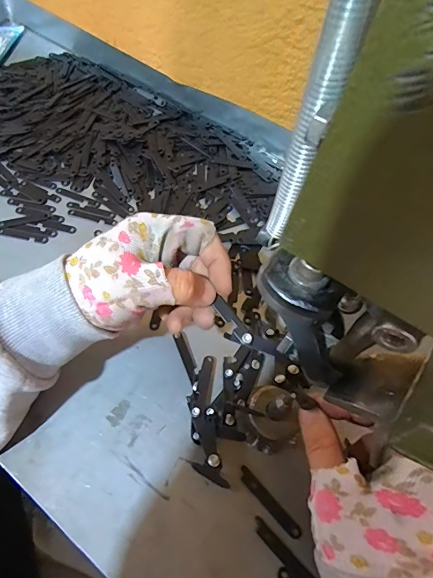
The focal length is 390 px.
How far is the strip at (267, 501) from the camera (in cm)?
27.1
